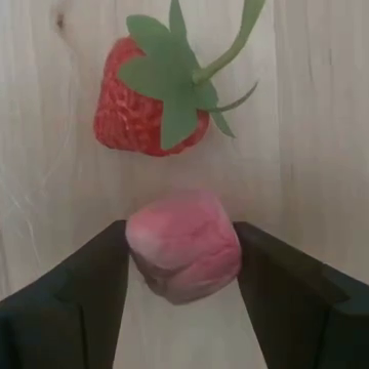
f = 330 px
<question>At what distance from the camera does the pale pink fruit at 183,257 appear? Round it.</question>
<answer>9cm</answer>
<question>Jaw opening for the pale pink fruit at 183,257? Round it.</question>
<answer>3cm</answer>
